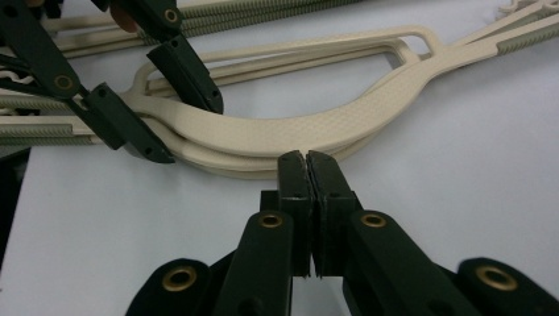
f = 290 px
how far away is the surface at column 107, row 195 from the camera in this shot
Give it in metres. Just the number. 0.135
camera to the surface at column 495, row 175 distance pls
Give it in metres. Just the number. 0.123
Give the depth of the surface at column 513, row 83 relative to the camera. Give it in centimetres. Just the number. 14.6
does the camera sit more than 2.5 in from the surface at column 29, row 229 yep
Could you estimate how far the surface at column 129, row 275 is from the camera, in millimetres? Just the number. 116
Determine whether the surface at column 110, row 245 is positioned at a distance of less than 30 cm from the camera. yep
